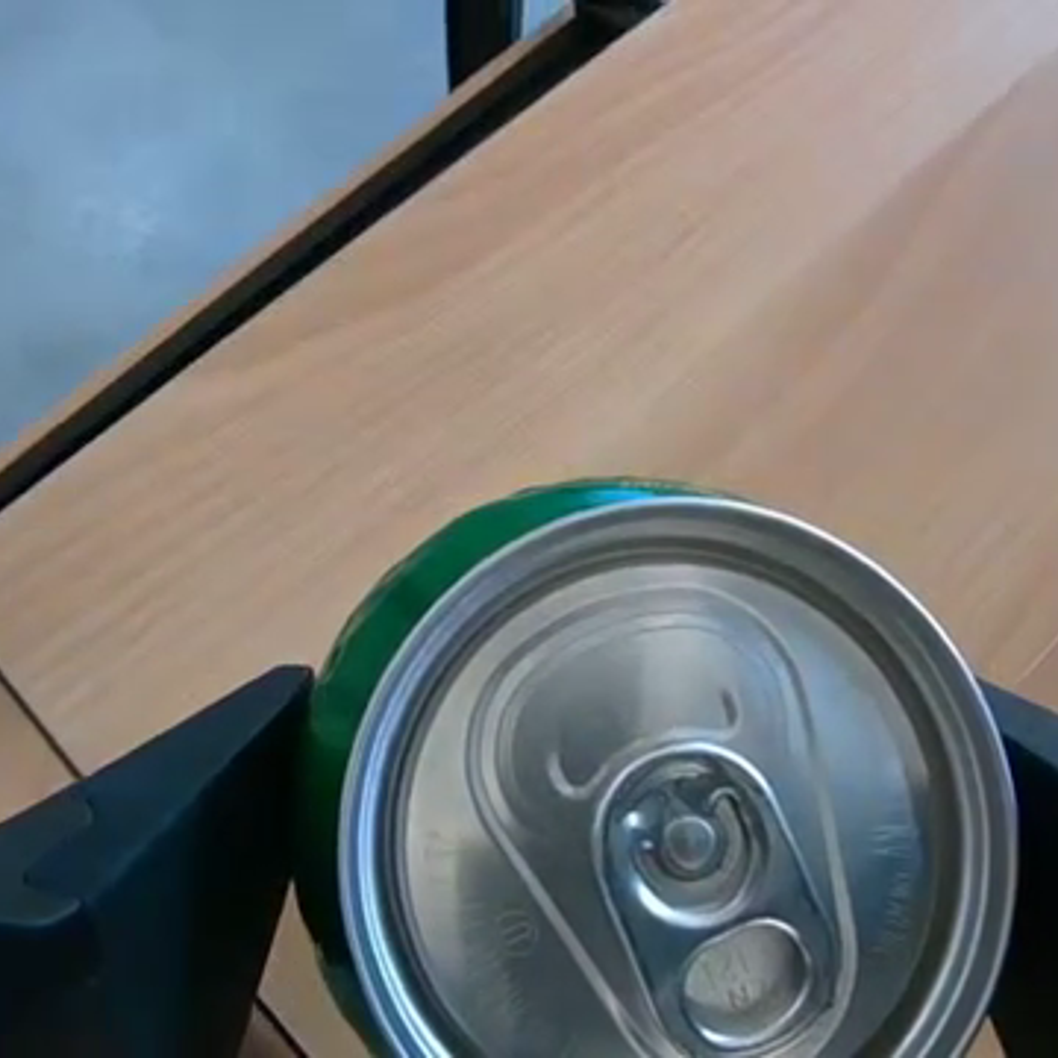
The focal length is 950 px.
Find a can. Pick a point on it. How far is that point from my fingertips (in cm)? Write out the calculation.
Where the fingertips would meet: pixel (584, 705), depth ≈ 11.0 cm
Can: pixel (659, 809), depth ≈ 7.9 cm
Forward = object depth - fingertip depth = 7.9 - 11.0 = -3.1 cm
Right of the fingertips ≈ 0.3 cm
Down from the fingertips ≈ 0.3 cm
Distance = √(forward² + right² + down²) = √((-3.1)² + 0.3² + 0.3²) = 3.1 cm
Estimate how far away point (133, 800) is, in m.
0.072
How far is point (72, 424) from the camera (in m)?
0.256
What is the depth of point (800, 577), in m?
0.082
